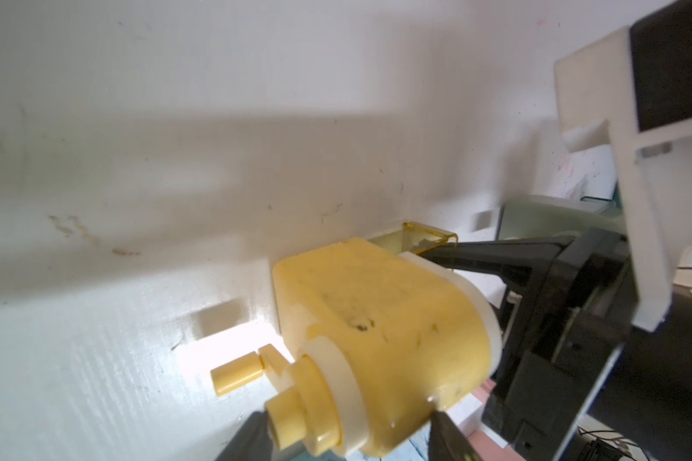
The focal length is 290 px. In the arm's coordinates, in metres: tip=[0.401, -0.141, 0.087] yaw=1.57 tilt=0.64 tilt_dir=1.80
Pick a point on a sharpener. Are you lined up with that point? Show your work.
Sharpener: at (385, 327)
Spot straight below the gripper: (349, 427)
Error right in the picture ≈ 0.013 m
Error up in the picture ≈ 0.030 m
Picture right, in the arm's axes = (cos(yaw), sin(yaw)) = (cos(1.57), sin(1.57)) = (0.001, 1.000)
Picture up, in the arm's axes = (-sin(yaw), cos(yaw)) = (-1.000, 0.001)
Move = error right × picture right + error up × picture up = 0.013 × (0.001, 1.000) + 0.030 × (-1.000, 0.001) = (-0.030, 0.013) m
Target = tip + move = (0.401, -0.141) + (-0.030, 0.013) = (0.371, -0.128) m
Distance to move = √((-0.030)² + 0.013²) = 0.033 m
Lined up (within 0.02 m)? 0.033 ≥ 0.02, so no
